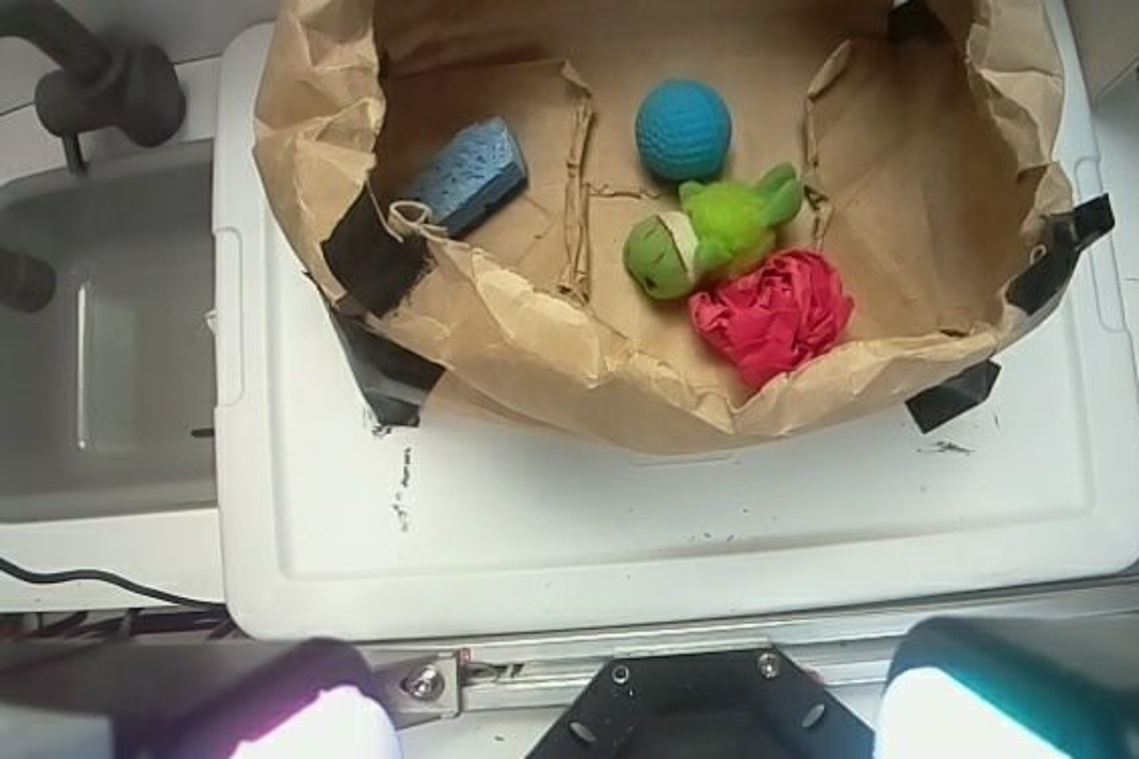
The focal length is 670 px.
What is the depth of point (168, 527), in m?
0.30
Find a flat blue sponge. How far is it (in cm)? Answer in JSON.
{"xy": [467, 170], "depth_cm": 27.9}
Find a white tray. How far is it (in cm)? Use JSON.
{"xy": [667, 517], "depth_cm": 28.5}
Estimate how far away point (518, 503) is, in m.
0.29
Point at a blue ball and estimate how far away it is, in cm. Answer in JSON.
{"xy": [685, 128], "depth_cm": 26.5}
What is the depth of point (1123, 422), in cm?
28.2
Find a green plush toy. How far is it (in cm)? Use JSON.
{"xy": [701, 231], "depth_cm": 26.4}
